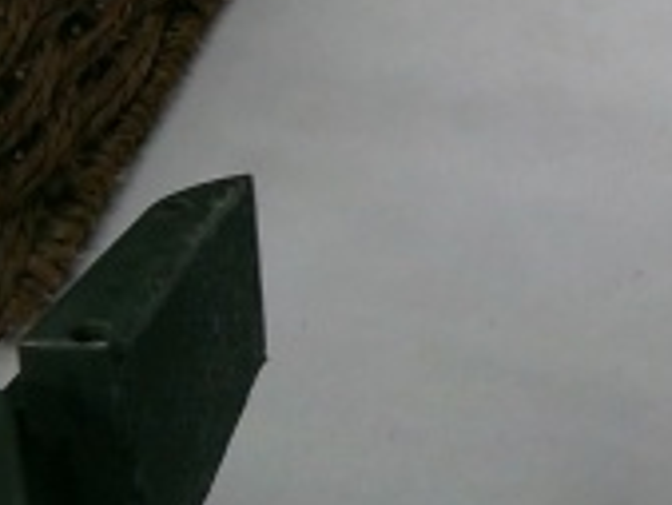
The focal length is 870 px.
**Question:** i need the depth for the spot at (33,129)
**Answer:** around 17.2cm

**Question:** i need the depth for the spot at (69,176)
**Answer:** around 18.4cm

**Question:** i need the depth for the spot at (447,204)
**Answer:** around 18.7cm

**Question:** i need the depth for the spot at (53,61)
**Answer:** around 17.0cm

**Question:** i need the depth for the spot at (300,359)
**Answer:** around 17.2cm

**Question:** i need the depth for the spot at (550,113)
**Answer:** around 19.7cm

